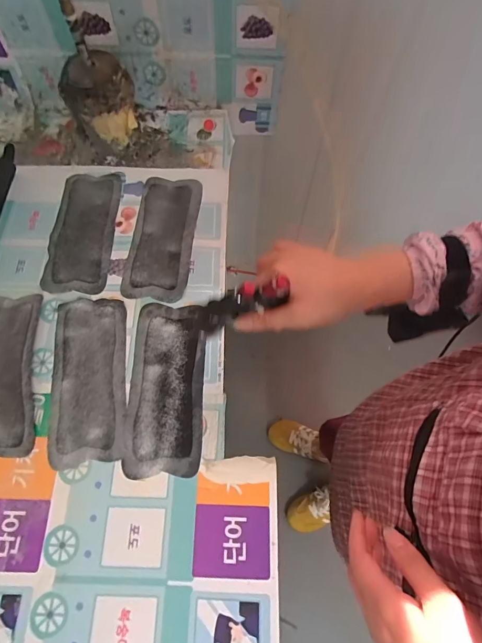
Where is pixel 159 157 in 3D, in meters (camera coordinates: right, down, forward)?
(-0.142, -0.286, 0.621)

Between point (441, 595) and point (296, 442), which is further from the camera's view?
point (296, 442)

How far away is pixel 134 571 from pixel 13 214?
1.761 ft

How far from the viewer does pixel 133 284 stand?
52.1 cm

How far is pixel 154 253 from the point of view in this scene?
53.6 cm

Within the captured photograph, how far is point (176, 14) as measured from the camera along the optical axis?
0.53 meters

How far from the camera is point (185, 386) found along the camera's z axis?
468 millimetres

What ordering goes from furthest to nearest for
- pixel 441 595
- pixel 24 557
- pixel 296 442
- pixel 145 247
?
pixel 296 442
pixel 145 247
pixel 24 557
pixel 441 595

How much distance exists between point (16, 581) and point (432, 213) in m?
1.13

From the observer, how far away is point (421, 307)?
1.025 feet

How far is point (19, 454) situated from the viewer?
430mm

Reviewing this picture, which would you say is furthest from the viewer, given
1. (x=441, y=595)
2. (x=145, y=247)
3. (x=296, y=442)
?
(x=296, y=442)

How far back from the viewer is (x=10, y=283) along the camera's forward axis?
0.52 metres

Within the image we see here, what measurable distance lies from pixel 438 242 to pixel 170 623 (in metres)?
0.47

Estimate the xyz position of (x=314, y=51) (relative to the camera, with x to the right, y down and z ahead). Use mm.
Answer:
(119, -438, 581)

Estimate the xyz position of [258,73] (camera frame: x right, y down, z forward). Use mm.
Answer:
(30, -425, 613)

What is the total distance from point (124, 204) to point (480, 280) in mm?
502

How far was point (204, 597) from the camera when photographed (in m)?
0.39

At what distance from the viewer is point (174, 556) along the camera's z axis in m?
0.40

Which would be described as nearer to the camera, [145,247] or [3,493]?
[3,493]

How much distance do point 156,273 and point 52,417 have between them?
0.778ft

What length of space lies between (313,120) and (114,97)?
384mm

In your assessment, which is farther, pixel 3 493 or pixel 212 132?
pixel 212 132
